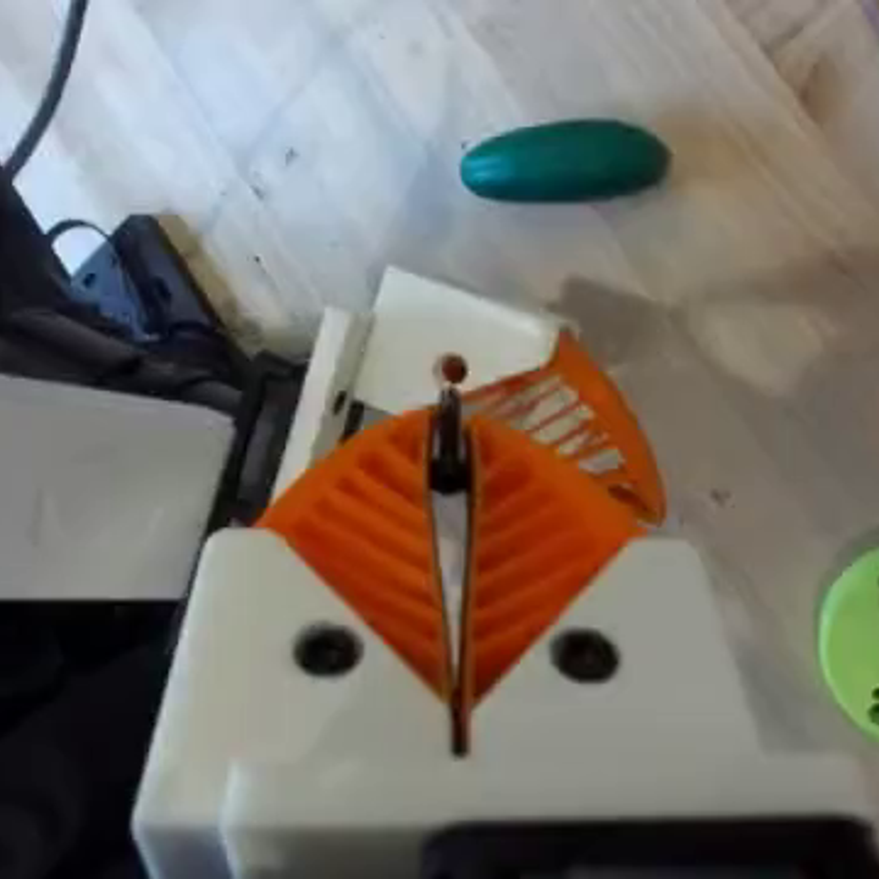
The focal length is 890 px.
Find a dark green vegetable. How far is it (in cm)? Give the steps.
Location: (582, 159)
Edge pixels: (462, 161), (667, 161)
Span in the image = 667 - 462 = 205 px
Real span ~ 8.9 cm
Distance = focal length * real span / span in the image = 890 * 8.9 / 205 = 38.6 cm
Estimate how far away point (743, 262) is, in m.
0.39
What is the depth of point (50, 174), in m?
0.53
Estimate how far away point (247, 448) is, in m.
0.26
